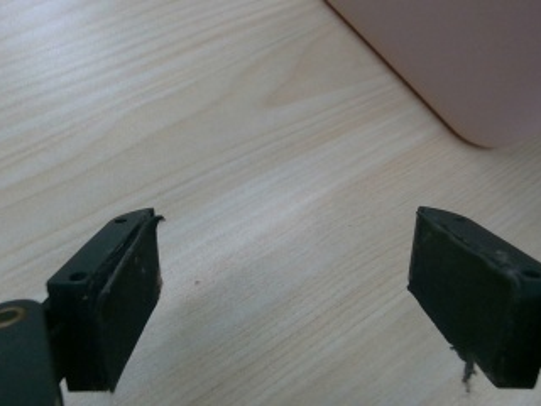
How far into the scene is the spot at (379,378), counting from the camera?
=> 12.5 centimeters
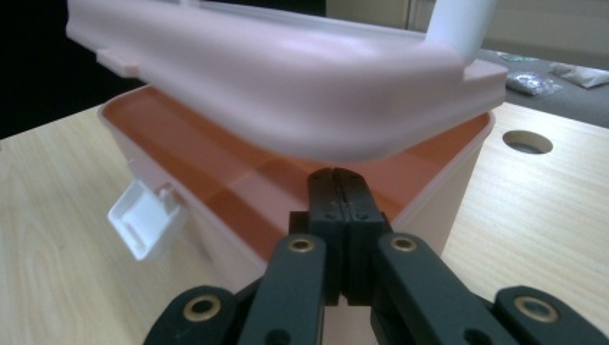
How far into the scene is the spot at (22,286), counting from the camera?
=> 26.1 centimeters
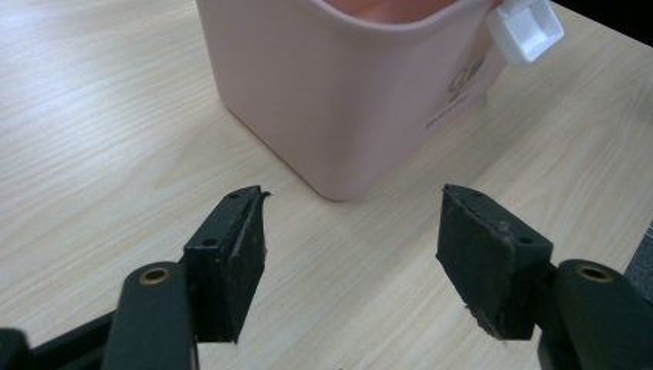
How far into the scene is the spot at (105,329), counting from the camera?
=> 6.3 centimeters
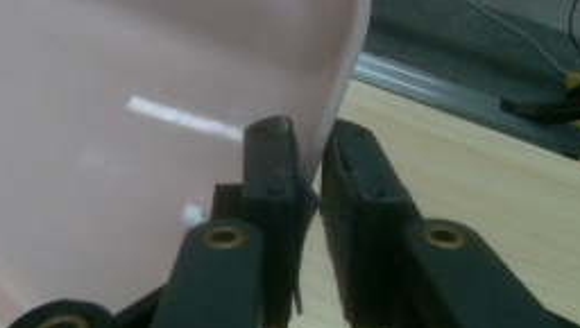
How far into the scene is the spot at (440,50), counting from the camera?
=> 125.2 centimeters
